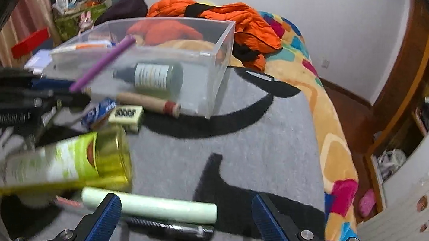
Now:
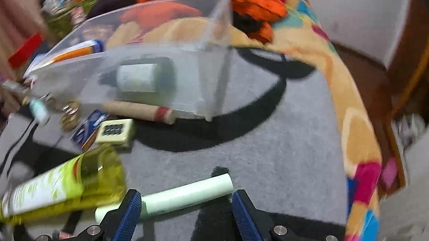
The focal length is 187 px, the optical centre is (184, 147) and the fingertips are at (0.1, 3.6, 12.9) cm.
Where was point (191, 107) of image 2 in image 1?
[194, 106]
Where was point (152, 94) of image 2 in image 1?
[162, 92]
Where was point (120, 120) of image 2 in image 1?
[132, 106]
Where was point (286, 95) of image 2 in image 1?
[273, 106]
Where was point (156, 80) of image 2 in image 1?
[167, 80]
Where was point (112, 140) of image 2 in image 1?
[125, 121]
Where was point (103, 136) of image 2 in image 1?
[116, 117]
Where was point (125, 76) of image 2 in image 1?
[140, 72]
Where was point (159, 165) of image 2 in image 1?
[163, 147]
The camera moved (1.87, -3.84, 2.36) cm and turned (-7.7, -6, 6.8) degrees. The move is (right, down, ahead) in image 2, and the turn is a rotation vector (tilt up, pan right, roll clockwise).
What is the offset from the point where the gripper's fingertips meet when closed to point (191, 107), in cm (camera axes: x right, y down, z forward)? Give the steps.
Same point in image 1: (194, 106)
Lens distortion: small
With the camera's turn undone = (194, 106) rotated by (7.7, 6, -6.8) degrees = (208, 76)
Disparity in y = 76 - 107 = -31 px
Pixels from centre = 76 - 147 = -71 px
Depth = (focal length · move down - pixels from centre · move ahead) / disparity = (187 · (-3.84) - (-71) · 2.36) / (-31) = (-718.08 - (-167.56)) / (-31) = -550.52 / (-31) = 17.8 cm
Right of the camera = (x - centre x) · depth / focal length = (191 - 184) · 17.8 / 187 = 0.7 cm
Down from the camera = (y - centre y) · depth / focal length = (107 - 147) · 17.8 / 187 = -3.8 cm
Offset = (right, down, depth) - fingertips = (0.7, -3.8, 17.8) - (0.1, 3.6, 12.9) = (0.6, -7.4, 4.9) cm
Would closing now pinch that exact spot? no
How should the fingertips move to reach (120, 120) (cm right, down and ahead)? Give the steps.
Same point in image 1: (132, 106)
Lens distortion: small
With the camera's turn undone = (132, 106) rotated by (7.7, 6, -6.8) degrees = (145, 86)
Disparity in y = 86 - 120 = -34 px
Pixels from centre = 86 - 147 = -61 px
Depth = (focal length · move down - pixels from centre · move ahead) / disparity = (187 · (-3.84) - (-61) · 2.36) / (-34) = (-718.08 - (-143.96)) / (-34) = -574.12 / (-34) = 16.9 cm
Right of the camera ≈ -6.1 cm
Down from the camera ≈ -2.6 cm
Offset = (right, down, depth) - fingertips = (-6.1, -2.6, 16.9) - (0.1, 3.6, 12.9) = (-6.2, -6.2, 4.0) cm
Would closing now pinch that exact spot? no
